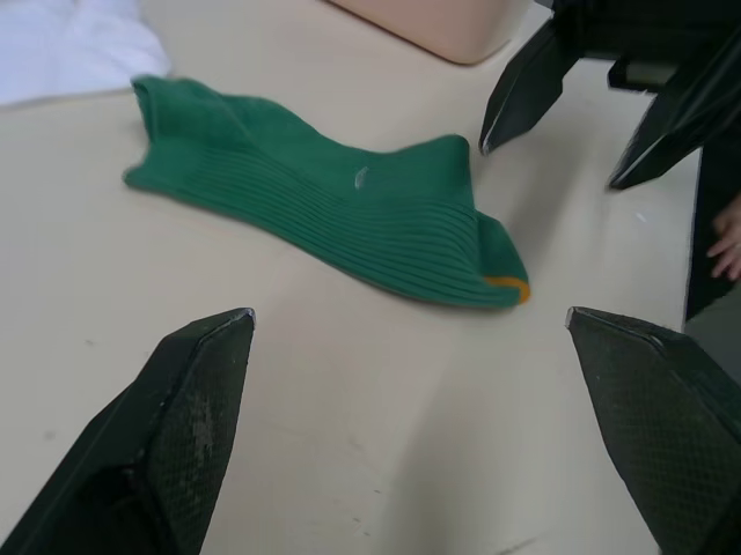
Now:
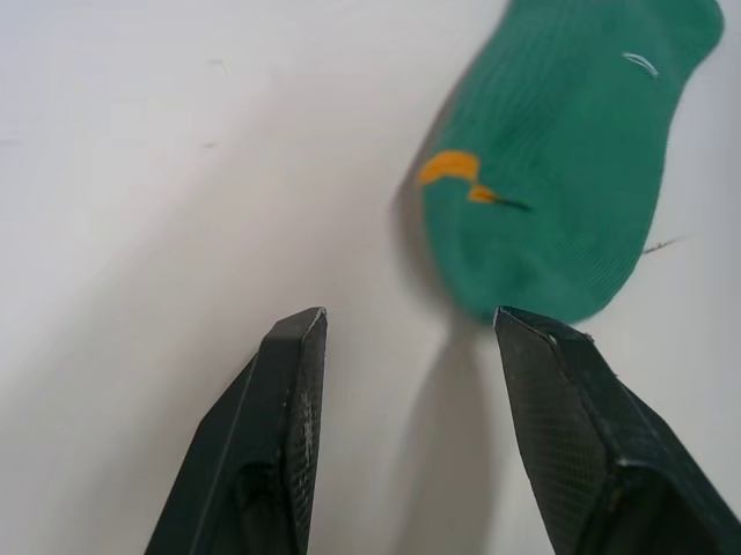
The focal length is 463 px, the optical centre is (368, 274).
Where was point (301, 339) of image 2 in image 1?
on the gripper
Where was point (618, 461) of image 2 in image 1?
on the gripper
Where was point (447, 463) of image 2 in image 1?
out of view
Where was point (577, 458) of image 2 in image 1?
on the gripper
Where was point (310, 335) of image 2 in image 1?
on the gripper
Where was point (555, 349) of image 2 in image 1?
on the gripper
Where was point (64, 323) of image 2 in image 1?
out of view
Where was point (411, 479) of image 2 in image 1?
out of view
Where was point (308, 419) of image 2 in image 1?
on the gripper
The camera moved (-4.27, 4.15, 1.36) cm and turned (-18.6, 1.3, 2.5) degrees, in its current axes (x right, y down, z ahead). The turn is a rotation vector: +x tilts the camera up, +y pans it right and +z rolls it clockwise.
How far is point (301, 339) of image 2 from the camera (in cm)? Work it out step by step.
Same point in image 1: it moves with the camera, so can't triangulate
Depth ≈ 7.8 cm
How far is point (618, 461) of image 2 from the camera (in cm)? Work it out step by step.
Same point in image 1: it moves with the camera, so can't triangulate
Depth ≈ 5.7 cm
